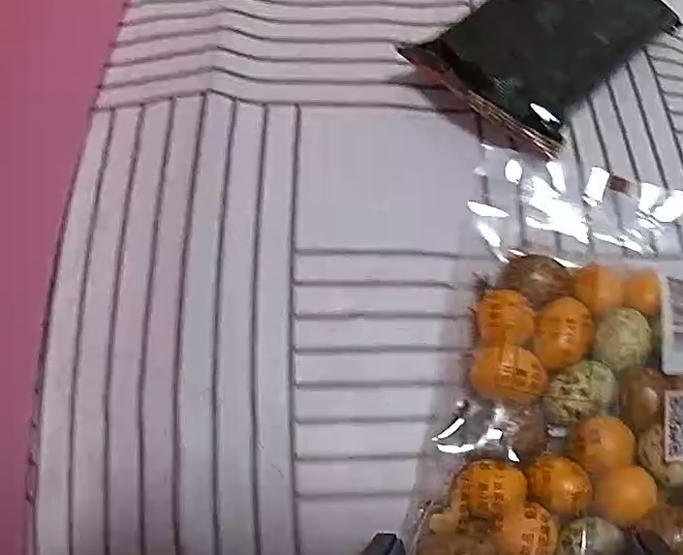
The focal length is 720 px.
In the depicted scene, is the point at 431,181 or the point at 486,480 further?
the point at 431,181

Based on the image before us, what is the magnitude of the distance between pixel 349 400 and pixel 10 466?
0.09 metres

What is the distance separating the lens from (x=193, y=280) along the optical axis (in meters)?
0.21

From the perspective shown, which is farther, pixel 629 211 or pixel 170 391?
pixel 629 211

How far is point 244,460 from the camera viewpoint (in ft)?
0.60

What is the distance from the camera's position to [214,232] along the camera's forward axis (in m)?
0.21

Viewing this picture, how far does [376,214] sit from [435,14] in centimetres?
9.2

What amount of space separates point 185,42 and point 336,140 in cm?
7.0

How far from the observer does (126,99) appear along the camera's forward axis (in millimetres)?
234

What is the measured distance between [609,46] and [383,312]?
0.441ft

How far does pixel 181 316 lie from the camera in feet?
0.66

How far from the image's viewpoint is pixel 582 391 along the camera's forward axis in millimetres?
176

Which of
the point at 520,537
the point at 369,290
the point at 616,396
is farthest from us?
the point at 369,290

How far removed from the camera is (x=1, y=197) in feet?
0.52

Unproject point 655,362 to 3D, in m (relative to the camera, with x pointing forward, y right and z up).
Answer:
(0.177, 0.082, -0.021)

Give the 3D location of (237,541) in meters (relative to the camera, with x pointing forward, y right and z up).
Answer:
(0.175, -0.028, -0.065)

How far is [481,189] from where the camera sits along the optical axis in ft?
0.75

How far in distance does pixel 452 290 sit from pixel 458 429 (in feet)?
0.14

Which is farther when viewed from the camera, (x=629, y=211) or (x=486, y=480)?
(x=629, y=211)

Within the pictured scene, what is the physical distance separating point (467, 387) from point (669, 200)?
0.10 m

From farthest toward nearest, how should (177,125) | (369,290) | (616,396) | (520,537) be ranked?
(177,125) > (369,290) > (616,396) > (520,537)

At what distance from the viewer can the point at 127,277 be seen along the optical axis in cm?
20.5

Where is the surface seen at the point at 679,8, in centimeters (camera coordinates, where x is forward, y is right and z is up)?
(28.6, 14.3, 12.7)
